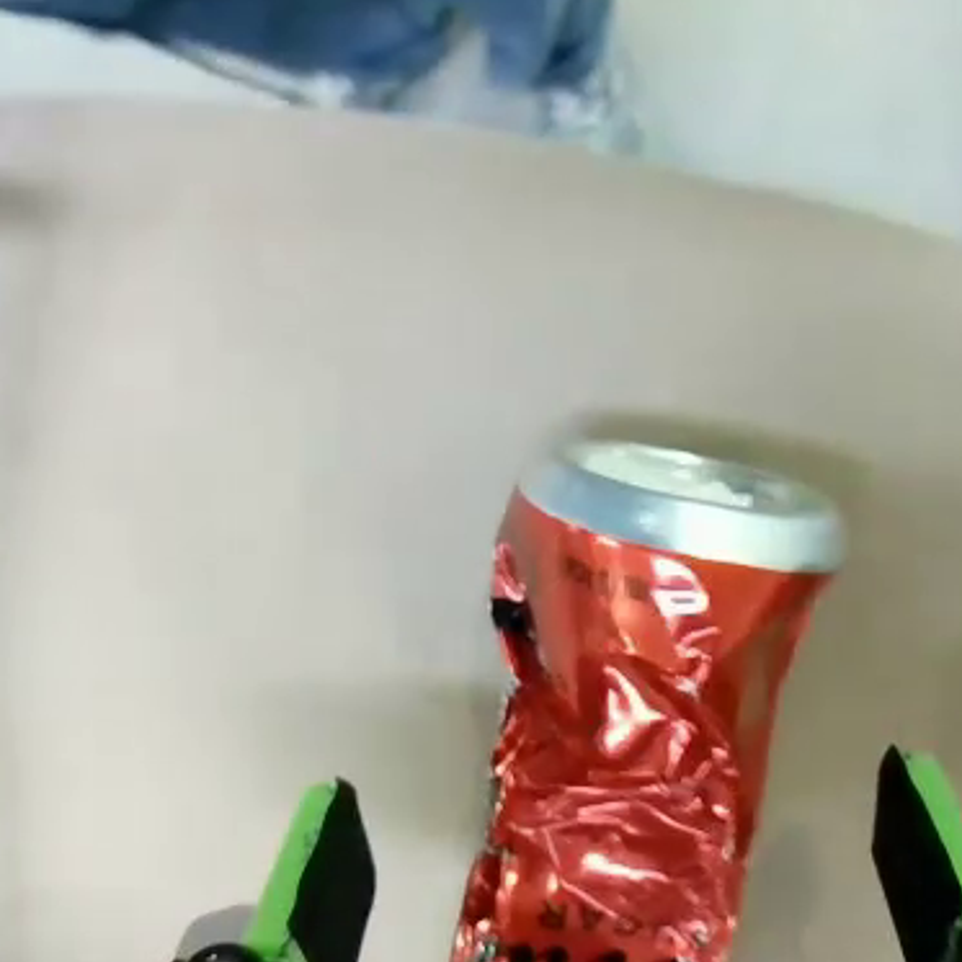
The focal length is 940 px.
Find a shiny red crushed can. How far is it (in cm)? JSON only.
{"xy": [658, 579], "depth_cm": 11.9}
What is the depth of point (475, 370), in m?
0.16
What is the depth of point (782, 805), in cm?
17.7
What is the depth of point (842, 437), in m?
0.16
